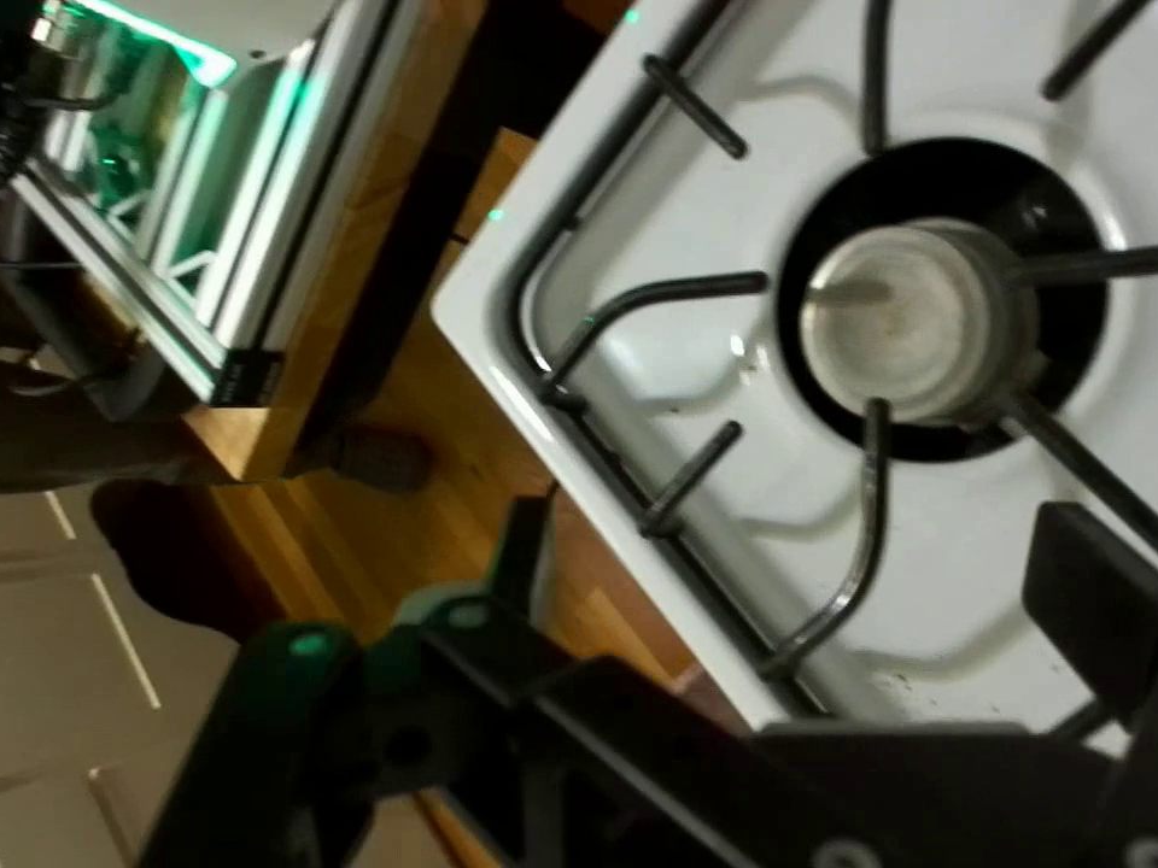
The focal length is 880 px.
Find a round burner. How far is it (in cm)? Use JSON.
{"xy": [911, 333], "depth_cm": 27.0}
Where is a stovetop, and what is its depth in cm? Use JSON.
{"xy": [713, 166], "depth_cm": 32.0}
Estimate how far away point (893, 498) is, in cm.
29.2
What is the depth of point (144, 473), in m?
1.367
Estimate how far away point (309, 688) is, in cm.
9.9
